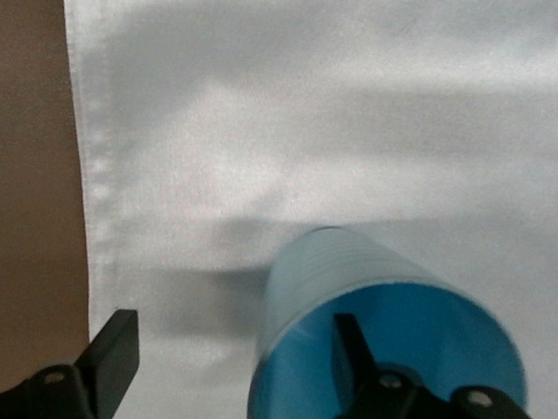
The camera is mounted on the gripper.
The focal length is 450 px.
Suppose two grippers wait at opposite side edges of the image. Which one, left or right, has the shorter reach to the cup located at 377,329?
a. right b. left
a
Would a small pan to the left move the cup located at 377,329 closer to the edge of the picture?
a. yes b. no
a
